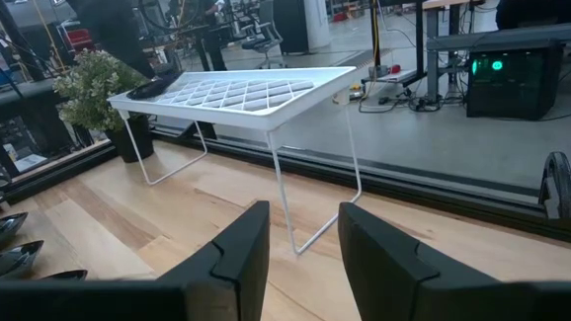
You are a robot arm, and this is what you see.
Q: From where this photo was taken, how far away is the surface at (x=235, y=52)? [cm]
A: 349.4 centimeters
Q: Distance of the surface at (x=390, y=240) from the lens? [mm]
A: 77 millimeters
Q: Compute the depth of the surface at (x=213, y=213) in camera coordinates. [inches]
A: 16.6 inches
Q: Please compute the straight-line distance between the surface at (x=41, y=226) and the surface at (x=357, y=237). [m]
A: 0.555 meters
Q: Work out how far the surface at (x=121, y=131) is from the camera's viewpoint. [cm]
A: 59.5 centimeters
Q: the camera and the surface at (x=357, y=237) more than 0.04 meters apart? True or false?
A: true
